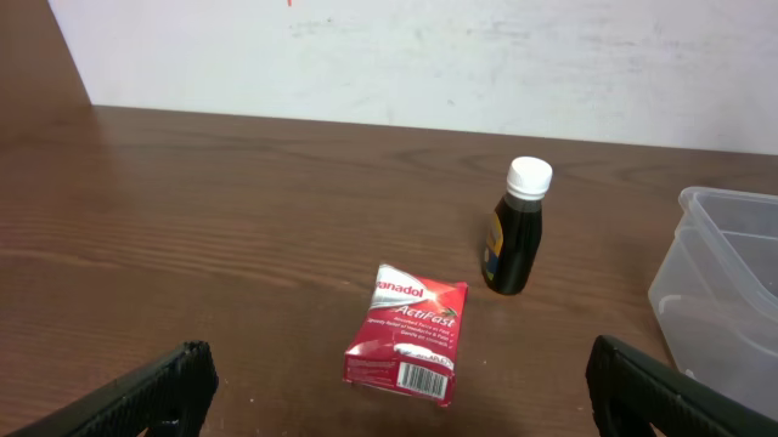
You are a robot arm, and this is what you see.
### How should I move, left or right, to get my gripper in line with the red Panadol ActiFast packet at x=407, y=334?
right

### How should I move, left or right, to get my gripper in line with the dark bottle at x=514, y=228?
right

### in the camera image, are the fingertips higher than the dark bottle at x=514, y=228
nope

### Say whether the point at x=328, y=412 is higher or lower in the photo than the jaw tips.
lower

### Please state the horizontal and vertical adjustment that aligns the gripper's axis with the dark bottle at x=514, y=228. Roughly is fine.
9 cm right and 6 cm down

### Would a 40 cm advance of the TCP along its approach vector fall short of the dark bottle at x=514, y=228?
nope

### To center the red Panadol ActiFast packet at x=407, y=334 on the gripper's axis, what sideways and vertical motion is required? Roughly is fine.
1 cm right and 10 cm down

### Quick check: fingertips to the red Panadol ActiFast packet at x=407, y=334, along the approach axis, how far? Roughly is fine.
12 cm

